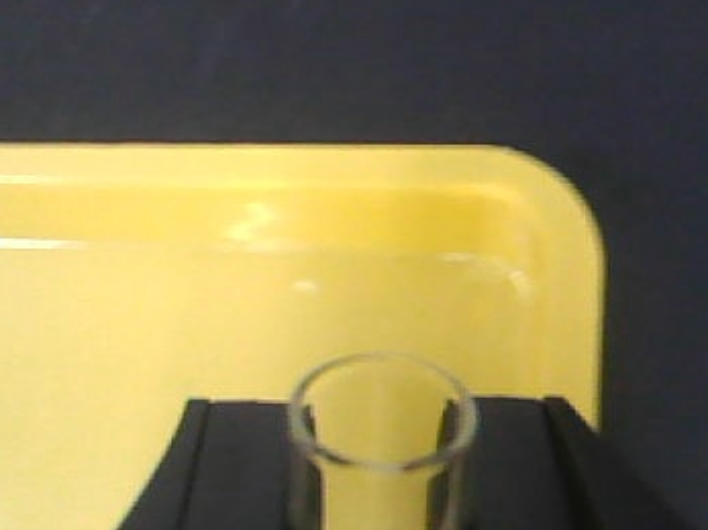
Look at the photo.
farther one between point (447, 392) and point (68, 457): Point (68, 457)
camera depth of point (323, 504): 3.8in
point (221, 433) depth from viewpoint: 4.2in
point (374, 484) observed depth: 3.7in
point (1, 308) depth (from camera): 13.5in
